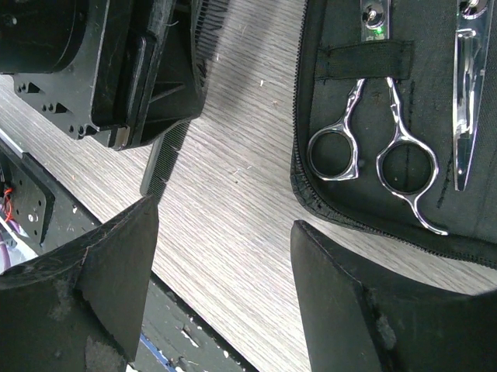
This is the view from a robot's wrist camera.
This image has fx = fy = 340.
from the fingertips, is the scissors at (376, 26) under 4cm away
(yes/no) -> No
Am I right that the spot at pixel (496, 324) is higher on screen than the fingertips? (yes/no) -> No
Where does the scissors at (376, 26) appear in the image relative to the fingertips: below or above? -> Above
